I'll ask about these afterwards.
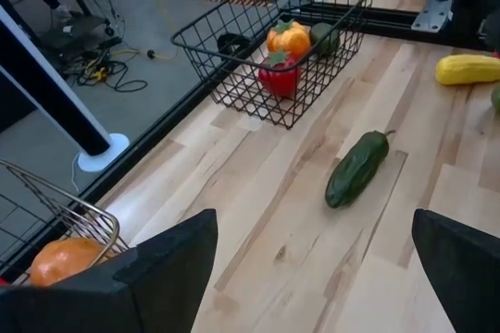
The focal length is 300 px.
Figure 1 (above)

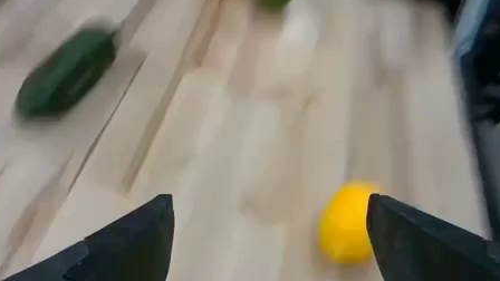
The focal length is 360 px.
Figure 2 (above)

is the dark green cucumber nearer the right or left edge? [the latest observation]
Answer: left
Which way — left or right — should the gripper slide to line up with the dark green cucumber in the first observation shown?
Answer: right
